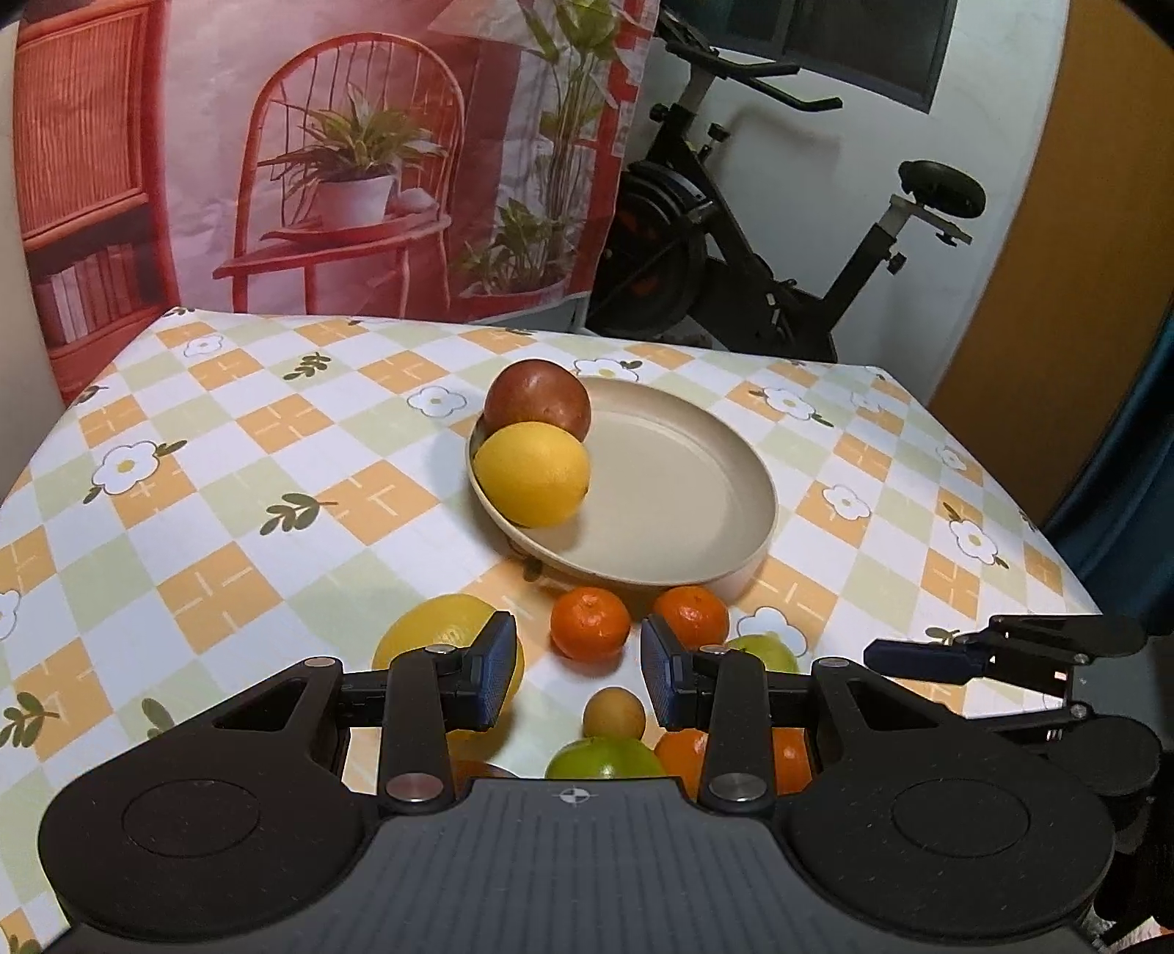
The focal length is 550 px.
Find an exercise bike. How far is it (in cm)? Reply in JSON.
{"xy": [658, 273], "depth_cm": 134.3}
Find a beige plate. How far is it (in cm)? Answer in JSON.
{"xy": [679, 505], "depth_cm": 34.7}
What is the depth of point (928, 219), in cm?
87.9
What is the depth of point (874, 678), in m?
0.087
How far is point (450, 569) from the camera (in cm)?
28.2
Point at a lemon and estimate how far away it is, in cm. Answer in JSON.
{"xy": [532, 468], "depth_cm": 27.9}
